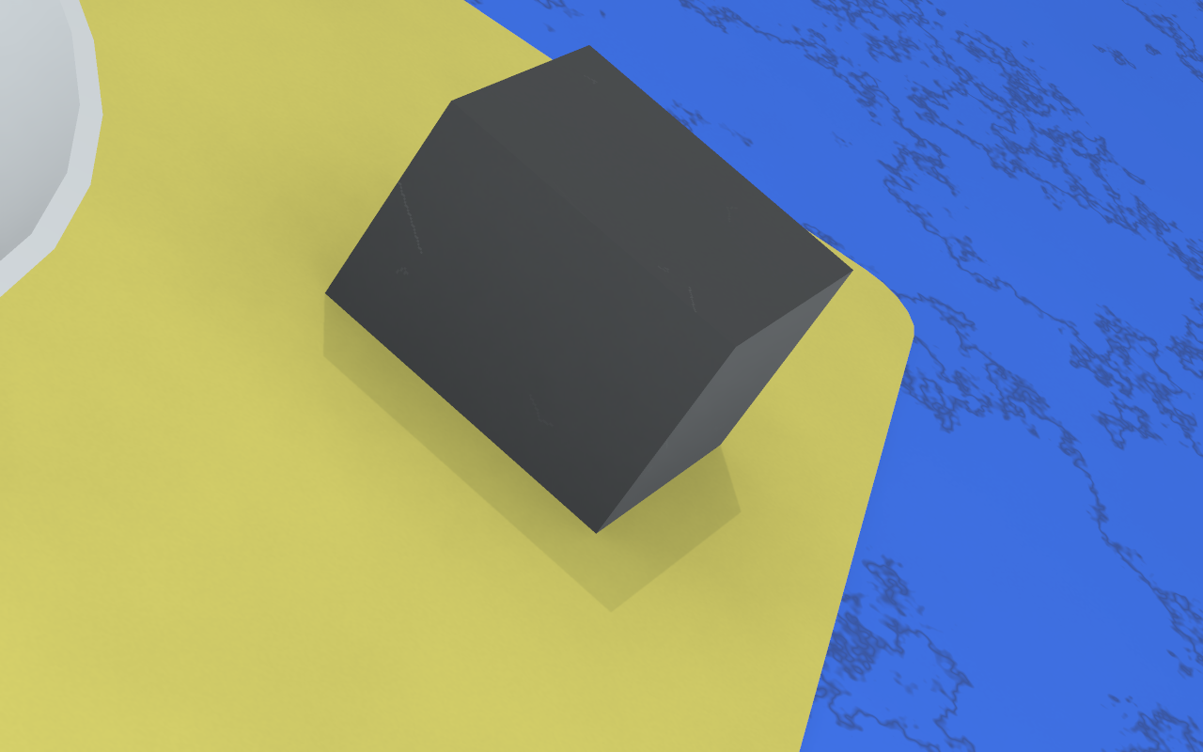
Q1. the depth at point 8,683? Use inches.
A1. 14.9

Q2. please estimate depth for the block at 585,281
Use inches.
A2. 18.2

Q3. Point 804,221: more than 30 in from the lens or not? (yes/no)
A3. no

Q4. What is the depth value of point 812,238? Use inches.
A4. 19.6

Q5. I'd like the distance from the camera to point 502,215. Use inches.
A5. 18.4

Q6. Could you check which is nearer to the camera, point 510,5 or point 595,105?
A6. point 595,105

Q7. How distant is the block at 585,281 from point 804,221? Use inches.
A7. 5.5

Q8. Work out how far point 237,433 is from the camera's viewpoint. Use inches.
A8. 17.4

